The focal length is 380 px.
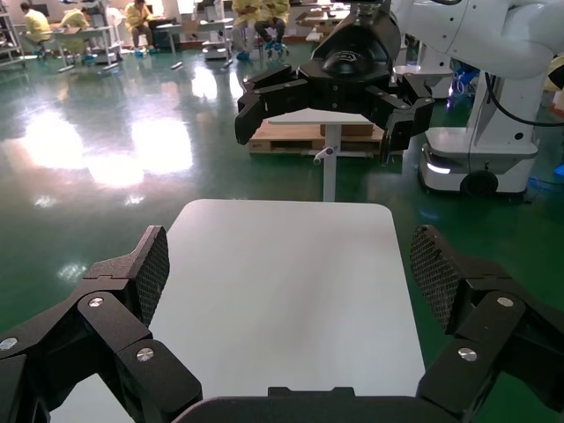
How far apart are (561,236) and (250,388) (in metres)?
1.624

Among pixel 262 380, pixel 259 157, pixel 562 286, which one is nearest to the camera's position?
pixel 262 380

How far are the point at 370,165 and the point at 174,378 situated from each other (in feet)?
6.909

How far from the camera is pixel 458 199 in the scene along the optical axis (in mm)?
1849

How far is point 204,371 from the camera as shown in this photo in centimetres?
56.8

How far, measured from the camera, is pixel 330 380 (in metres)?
0.574

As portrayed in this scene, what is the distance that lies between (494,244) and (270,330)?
1.268 meters

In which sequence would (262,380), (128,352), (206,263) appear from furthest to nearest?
(206,263)
(262,380)
(128,352)

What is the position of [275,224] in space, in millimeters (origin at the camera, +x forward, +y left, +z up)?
(890, 17, -30)

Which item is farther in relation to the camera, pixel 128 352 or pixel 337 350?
pixel 337 350

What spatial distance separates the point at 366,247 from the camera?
844mm

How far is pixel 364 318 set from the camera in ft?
2.221

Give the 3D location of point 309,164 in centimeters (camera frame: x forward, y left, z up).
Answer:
(227.7, -15.9, 27.6)

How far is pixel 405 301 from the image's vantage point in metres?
0.718

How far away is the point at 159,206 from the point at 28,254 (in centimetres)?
63.1

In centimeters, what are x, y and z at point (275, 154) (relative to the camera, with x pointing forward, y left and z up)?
(238.8, 4.5, 35.2)

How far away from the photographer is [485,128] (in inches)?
66.70

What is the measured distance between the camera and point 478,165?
175.7 cm

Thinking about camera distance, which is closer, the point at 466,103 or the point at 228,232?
the point at 228,232

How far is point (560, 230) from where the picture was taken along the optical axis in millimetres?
1680

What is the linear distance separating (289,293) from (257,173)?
1.555 metres

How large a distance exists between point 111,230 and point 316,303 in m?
1.404

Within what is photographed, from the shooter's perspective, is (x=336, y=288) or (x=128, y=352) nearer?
(x=128, y=352)
